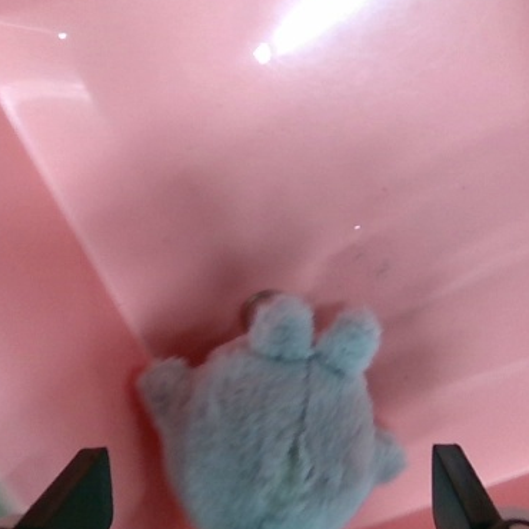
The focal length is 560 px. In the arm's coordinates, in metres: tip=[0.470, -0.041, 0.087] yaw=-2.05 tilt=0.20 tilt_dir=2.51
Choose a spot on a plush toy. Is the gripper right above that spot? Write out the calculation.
Plush toy: at (278, 452)
Where the gripper would land: (281, 374)
Gap right in the image: about -0.001 m
Gap up in the image: about -0.024 m
Image right, in the arm's axes = (cos(yaw), sin(yaw)) = (cos(-2.05), sin(-2.05)) = (-0.461, -0.887)
Image up, in the arm's axes = (-sin(yaw), cos(yaw)) = (0.887, -0.461)
Move = gap right * image right + gap up * image up = -0.001 * (-0.461, -0.887) + (-0.024) * (0.887, -0.461) = (-0.021, 0.012) m
Target = tip + move = (0.470, -0.041) + (-0.021, 0.012) = (0.449, -0.029) m
Length of the move = sqrt((-0.021)^2 + 0.012^2) = 0.024 m
Lined up (within 0.02 m)? 0.024 >= 0.02, so no
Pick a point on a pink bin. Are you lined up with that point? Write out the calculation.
Pink bin: at (471, 123)
Where the gripper would land: (281, 374)
Gap right in the image: about 0.076 m
Gap up in the image: about 0.088 m
Image right, in the arm's axes = (cos(yaw), sin(yaw)) = (cos(-2.05), sin(-2.05)) = (-0.461, -0.887)
Image up, in the arm's axes = (-sin(yaw), cos(yaw)) = (0.887, -0.461)
Move = gap right * image right + gap up * image up = 0.076 * (-0.461, -0.887) + 0.088 * (0.887, -0.461) = (0.043, -0.108) m
Target = tip + move = (0.470, -0.041) + (0.043, -0.108) = (0.513, -0.149) m
Length of the move = sqrt(0.043^2 + (-0.108)^2) = 0.116 m
Lined up (within 0.02 m)? 0.116 >= 0.02, so no
